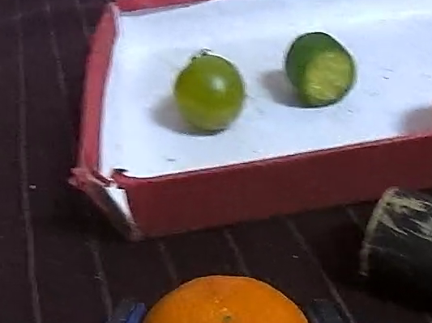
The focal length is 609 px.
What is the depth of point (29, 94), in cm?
34.6
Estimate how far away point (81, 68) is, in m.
0.370
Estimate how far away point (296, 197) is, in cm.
22.5
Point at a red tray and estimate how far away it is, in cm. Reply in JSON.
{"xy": [424, 160], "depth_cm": 22.5}
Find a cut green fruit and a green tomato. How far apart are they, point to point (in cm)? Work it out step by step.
Cut green fruit: pixel (319, 69), depth ≈ 29.0 cm
Green tomato: pixel (208, 93), depth ≈ 27.5 cm
Difference in the image plane ≈ 5.5 cm
Depth difference = 29.0 − 27.5 = 1.5 cm
Distance = √(difference in the image plane² + depth difference²) = √(5.5² + 1.5²) = 5.7 cm
